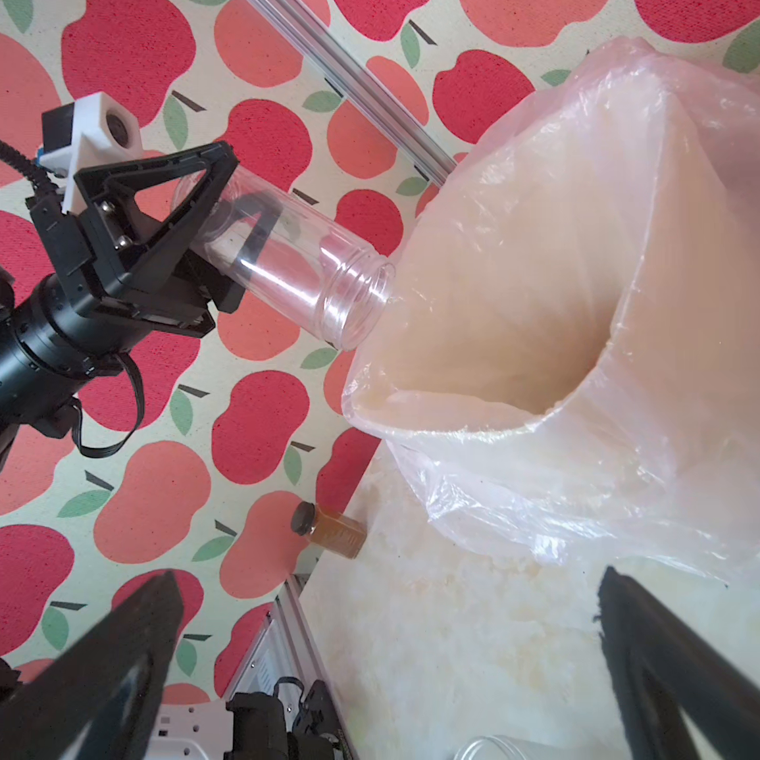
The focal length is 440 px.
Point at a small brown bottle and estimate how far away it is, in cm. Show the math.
Position in the image: (331, 531)
Endpoints: (294, 513), (363, 544)
Size in pixels = sqrt((363 - 294)^2 + (544 - 513)^2) = 76 px
Physical size ≈ 11.6 cm
Distance = focal length * physical size / size in pixels = 440 * 11.6 / 76 = 67.2 cm
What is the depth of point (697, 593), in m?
0.327
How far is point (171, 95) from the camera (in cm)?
62.0
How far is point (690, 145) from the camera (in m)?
0.194
